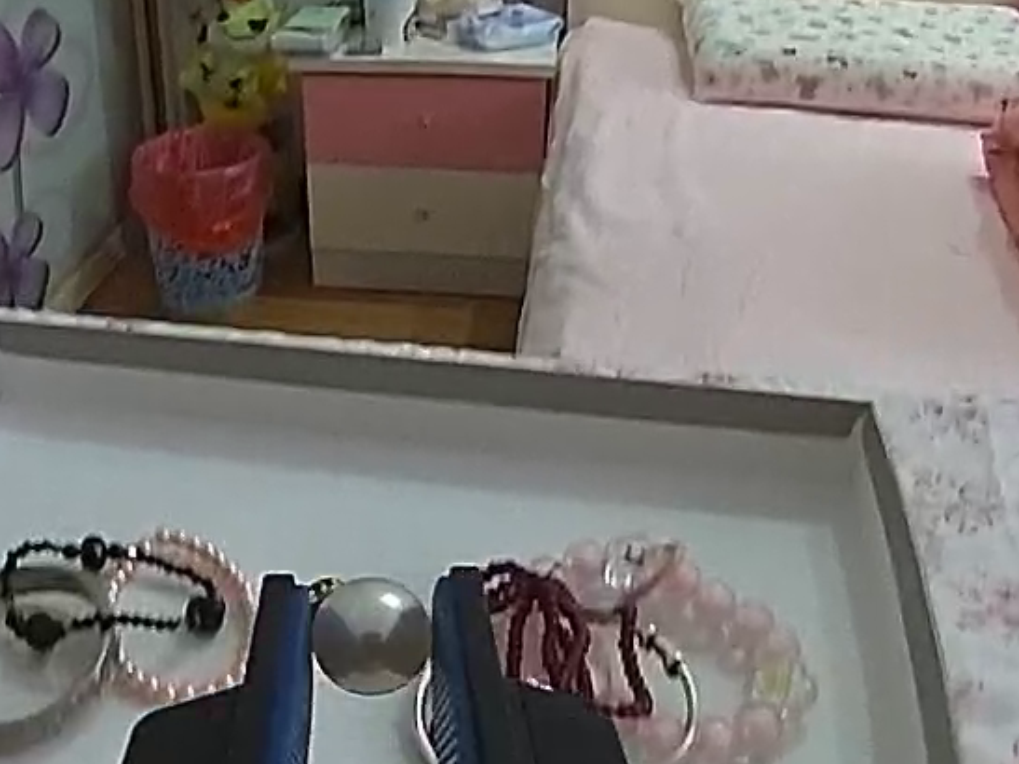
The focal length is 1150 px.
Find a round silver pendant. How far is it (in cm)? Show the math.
Pixel: (371, 636)
Opposite edges: (370, 576), (370, 695)
Size in the image = 695 - 576 = 119 px
Actual size ≈ 1.4 cm
Distance from the camera = focal length × actual size / size in the image = 1150 × 1.4 / 119 = 13.5 cm
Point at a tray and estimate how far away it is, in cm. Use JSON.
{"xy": [908, 602], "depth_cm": 28.2}
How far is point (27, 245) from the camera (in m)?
1.952
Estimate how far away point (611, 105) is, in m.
1.709
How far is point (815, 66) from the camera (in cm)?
166.4
